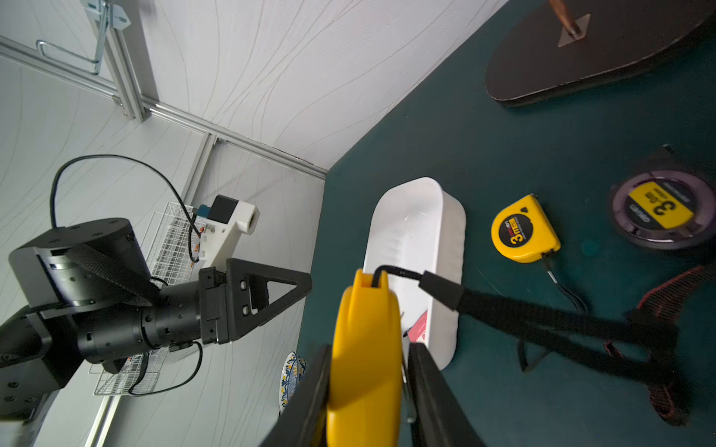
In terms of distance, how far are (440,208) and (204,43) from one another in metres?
0.62

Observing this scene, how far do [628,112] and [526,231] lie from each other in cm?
13.4

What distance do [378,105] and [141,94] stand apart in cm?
65.2

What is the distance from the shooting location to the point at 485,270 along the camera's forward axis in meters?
0.31

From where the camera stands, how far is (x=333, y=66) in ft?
1.87

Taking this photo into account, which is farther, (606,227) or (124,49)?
(124,49)

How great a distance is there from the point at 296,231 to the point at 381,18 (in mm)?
614

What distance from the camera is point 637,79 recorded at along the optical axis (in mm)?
235

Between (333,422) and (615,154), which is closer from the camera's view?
(333,422)

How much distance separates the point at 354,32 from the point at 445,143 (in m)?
0.28

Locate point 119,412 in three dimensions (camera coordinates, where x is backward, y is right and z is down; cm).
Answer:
(-57.8, -56.4, 41.8)

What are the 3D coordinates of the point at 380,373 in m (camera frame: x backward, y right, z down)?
(-0.076, 0.005, 0.044)

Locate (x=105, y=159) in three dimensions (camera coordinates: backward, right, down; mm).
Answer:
(-644, -668, -140)

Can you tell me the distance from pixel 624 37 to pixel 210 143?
899mm

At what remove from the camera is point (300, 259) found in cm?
85.0

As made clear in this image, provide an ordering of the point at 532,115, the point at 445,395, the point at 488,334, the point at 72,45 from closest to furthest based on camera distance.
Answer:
1. the point at 445,395
2. the point at 488,334
3. the point at 532,115
4. the point at 72,45

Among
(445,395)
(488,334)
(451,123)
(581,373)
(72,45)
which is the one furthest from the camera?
(72,45)

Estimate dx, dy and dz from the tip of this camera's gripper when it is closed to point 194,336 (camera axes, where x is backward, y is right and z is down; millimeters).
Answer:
(-142, -162, 54)

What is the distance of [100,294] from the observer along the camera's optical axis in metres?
0.22

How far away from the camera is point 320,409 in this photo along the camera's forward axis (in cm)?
7.0

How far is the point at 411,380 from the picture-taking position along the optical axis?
0.09 metres

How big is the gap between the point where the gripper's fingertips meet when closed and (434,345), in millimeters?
223

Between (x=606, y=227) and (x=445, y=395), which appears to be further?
(x=606, y=227)

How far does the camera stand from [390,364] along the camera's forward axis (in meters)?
0.08

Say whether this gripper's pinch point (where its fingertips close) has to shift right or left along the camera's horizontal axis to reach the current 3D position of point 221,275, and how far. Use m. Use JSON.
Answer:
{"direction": "left", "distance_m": 0.139}

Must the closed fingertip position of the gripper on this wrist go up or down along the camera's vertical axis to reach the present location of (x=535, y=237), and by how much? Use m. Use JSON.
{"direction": "up", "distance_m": 0.032}

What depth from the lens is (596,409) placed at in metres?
0.20
